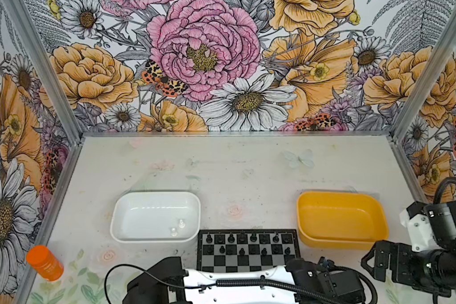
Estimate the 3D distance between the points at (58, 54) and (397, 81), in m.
1.09
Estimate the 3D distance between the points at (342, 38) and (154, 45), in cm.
56.5
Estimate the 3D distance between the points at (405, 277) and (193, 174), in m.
0.73
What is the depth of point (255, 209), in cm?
103.8
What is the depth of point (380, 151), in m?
1.22
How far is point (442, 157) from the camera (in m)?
1.04
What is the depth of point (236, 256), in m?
0.92
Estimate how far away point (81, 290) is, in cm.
87.7
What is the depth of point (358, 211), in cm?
101.4
